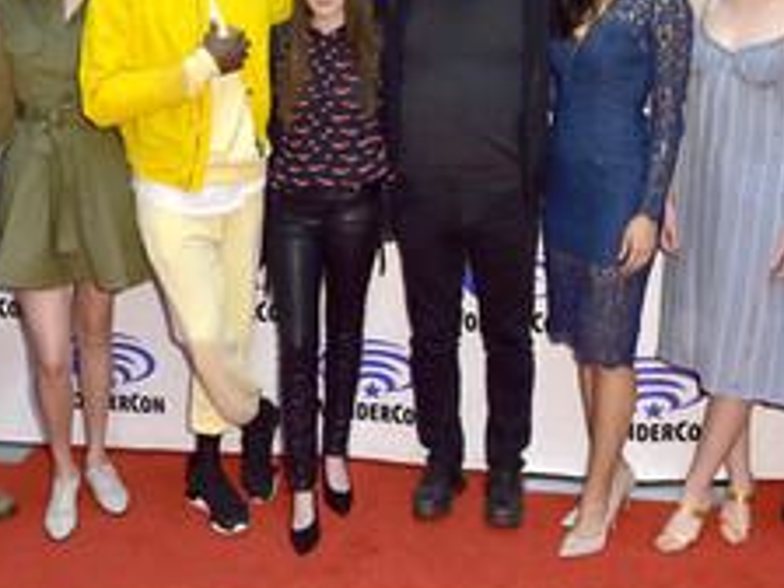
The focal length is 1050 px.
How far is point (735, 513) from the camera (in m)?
2.79
